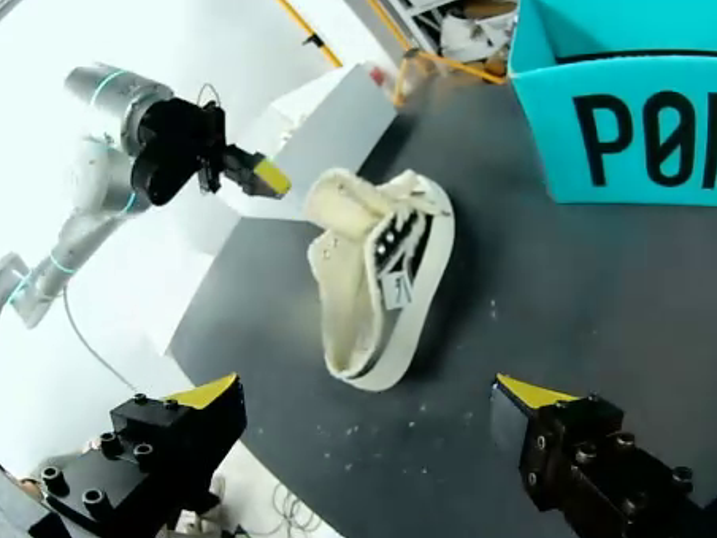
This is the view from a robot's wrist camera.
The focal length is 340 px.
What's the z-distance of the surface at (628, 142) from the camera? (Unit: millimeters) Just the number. 194
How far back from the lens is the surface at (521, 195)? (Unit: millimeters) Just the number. 341
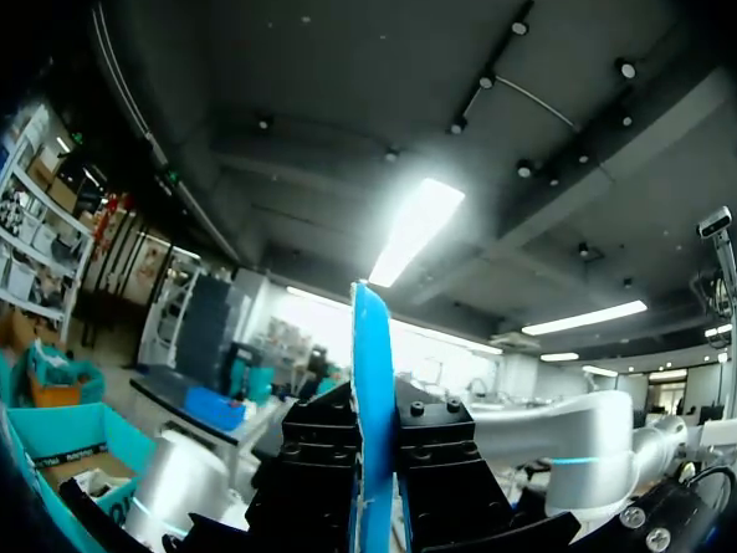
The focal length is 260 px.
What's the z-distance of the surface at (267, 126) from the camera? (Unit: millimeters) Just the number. 2166
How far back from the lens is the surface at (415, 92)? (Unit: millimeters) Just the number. 1555
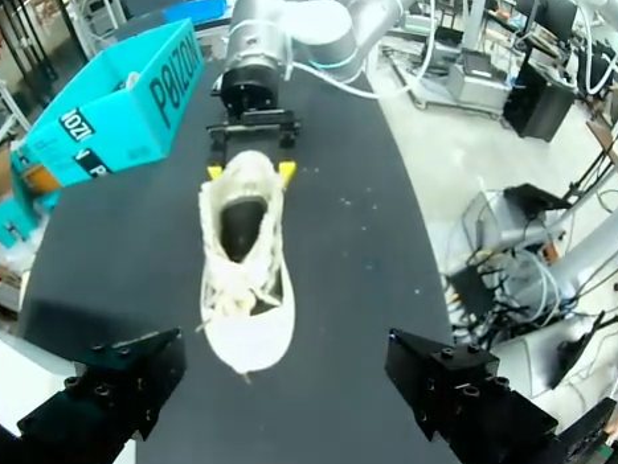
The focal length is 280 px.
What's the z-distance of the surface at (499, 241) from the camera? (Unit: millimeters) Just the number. 844
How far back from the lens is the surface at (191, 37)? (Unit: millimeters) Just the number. 518
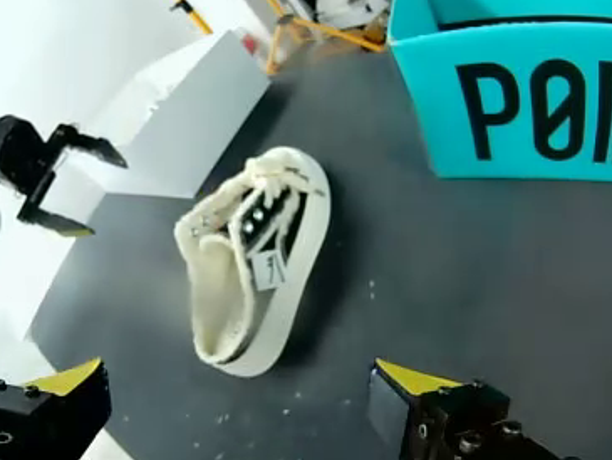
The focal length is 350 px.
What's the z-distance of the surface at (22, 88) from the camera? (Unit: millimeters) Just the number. 1162
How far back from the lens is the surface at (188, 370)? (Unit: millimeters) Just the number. 351
